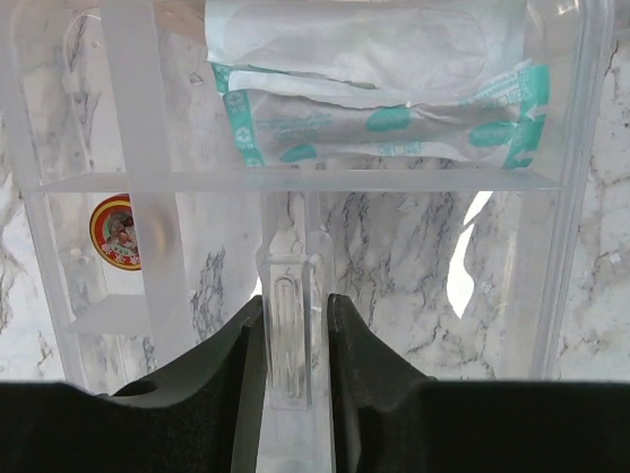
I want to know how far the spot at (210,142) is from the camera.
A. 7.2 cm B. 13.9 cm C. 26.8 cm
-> C
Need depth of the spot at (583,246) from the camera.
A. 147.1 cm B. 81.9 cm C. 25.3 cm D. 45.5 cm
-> C
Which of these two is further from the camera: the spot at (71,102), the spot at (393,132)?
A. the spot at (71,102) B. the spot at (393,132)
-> A
